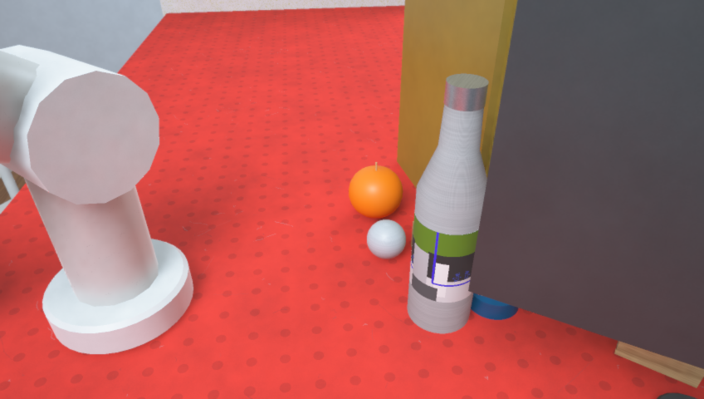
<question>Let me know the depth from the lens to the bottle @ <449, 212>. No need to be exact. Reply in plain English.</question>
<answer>The camera is separated from the bottle @ <449, 212> by 0.38 m.</answer>
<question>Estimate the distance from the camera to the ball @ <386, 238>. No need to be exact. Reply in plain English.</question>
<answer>The camera depth at the ball @ <386, 238> is 0.52 m.</answer>
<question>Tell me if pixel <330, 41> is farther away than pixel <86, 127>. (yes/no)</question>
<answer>Yes</answer>
